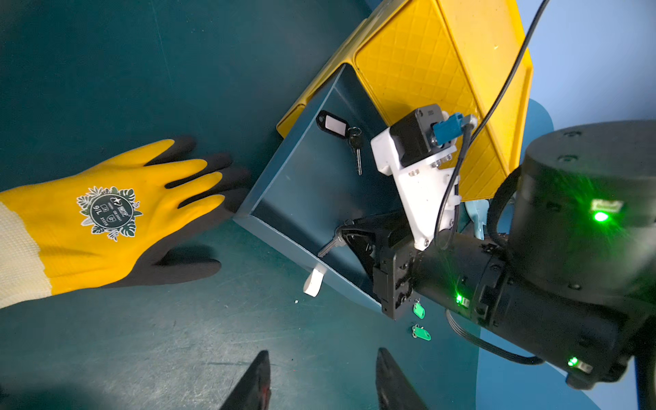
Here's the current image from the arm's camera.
Query: To bring the yellow box at (x=429, y=52) to the middle of the view, should the image content be dragged left or right?
a) right
b) left
Result: b) left
Query: If the image were mistakenly rotated a full 360 degrees, which side of centre would the yellow glove land on, right or left?
a) right
b) left
Result: b) left
Query: Pick false or true: in the wrist camera view, the gripper is to the left of the yellow glove.
a) false
b) true
Result: a) false
